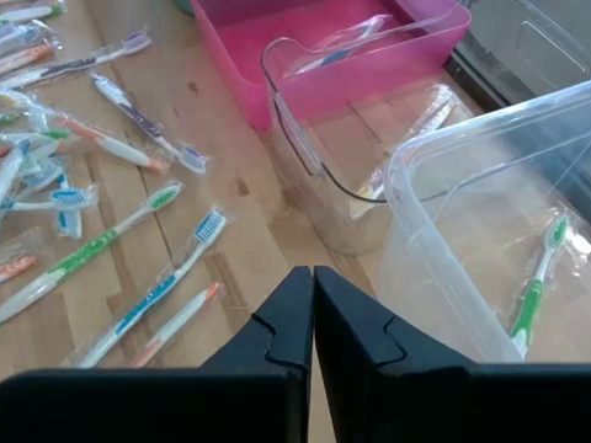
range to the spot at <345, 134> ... 41.1 cm
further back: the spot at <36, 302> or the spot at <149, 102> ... the spot at <149, 102>
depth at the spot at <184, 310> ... 31.0 cm
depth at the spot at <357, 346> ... 7.0 cm
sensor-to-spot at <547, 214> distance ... 37.6 cm
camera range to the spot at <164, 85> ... 43.1 cm
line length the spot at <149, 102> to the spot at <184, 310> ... 23.3 cm
